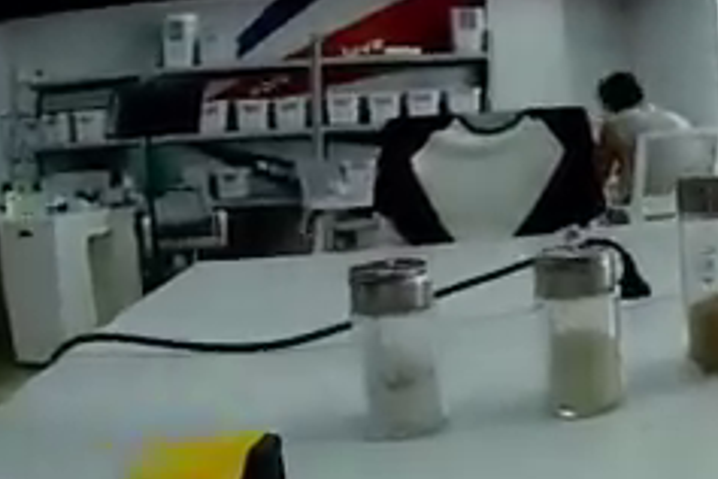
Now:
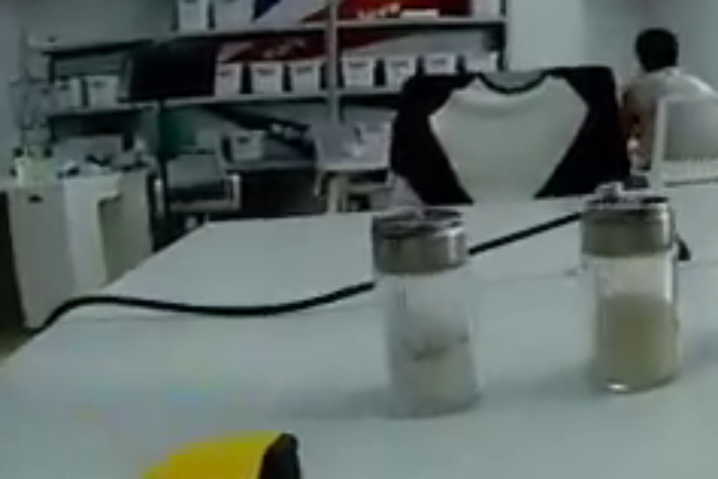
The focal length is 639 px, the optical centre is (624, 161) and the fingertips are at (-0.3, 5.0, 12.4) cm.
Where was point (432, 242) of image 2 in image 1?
[402, 287]
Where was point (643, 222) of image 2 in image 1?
[587, 268]
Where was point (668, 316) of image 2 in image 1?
[611, 351]
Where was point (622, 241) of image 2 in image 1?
[569, 285]
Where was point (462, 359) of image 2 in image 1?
[429, 389]
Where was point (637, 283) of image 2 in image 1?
[586, 321]
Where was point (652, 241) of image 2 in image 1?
[595, 284]
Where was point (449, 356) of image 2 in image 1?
[419, 386]
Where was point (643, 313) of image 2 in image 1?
[591, 348]
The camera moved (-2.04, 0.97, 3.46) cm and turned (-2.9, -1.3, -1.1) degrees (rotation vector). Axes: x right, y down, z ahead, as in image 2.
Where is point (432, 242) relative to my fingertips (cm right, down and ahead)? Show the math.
In image 1: (402, 287)
Lens distortion: too large to triangulate
Estimated depth ≈ 25.8 cm
Right of the camera ≈ -8.1 cm
Down from the camera ≈ 3.4 cm
From the fingertips = (right, down, depth) - fingertips = (-8.1, 3.4, 25.8) - (-0.3, 5.0, 12.4) = (-7.8, -1.6, 13.4) cm
Would the fingertips close on that exact spot? no
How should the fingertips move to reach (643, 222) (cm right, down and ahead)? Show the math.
In image 1: (587, 268)
Lens distortion: small
With the camera's turn undone = (587, 268) rotated by (2.9, 1.3, 1.1) degrees = (600, 234)
Shift in x = 600 - 643 = -43 px
Pixels from centre = 600 - 624 = -24 px
Depth = (focal length * move right - pixels from centre * move ahead) / shift = (639 * (-2.04) - (-24) * 3.46) / (-43) = (-1303.56 - (-83.04)) / (-43) = -1220.52 / (-43) = 28.4 cm
Right of the camera = (x - centre x) * depth / focal length = (643 - 624) * 28.4 / 639 = 0.8 cm
Down from the camera = (y - centre y) * depth / focal length = (222 - 161) * 28.4 / 639 = 2.7 cm
From the fingertips = (right, down, depth) - fingertips = (0.8, 2.7, 28.4) - (-0.3, 5.0, 12.4) = (1.1, -2.3, 16.0) cm
Would the fingertips close on that exact spot? no
